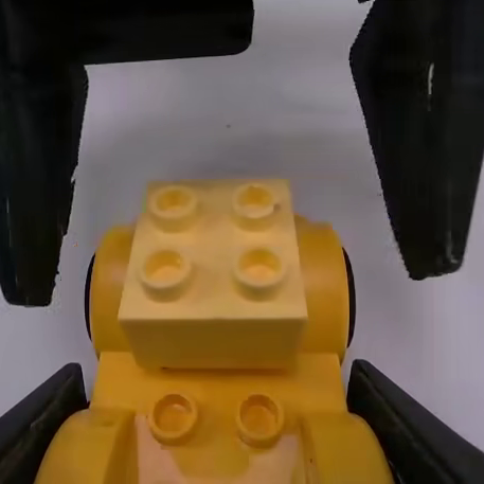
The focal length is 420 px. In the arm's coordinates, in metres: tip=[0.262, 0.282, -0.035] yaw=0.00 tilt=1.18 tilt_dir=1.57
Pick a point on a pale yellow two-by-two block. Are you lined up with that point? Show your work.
Pale yellow two-by-two block: at (212, 335)
Going straight down, the gripper lands at: (218, 387)
Gap right in the image ≈ 0.000 m
Gap up in the image ≈ -0.004 m
Image right, in the arm's axes = (cos(yaw), sin(yaw)) = (cos(0.00), sin(0.00)) = (1.000, 0.000)
Image up, in the arm's axes = (-sin(yaw), cos(yaw)) = (0.000, 1.000)
Move = gap right · image right + gap up · image up = 0.000 · (1.000, 0.000) + (-0.004) · (0.000, 1.000) = (0.000, -0.004) m
New position = tip + move = (0.262, 0.282) + (0.000, -0.004) = (0.262, 0.278) m
Distance to move = √(0.000² + (-0.004)²) = 0.004 m
Lined up (within 0.02 m)? 0.004 < 0.02, so yes
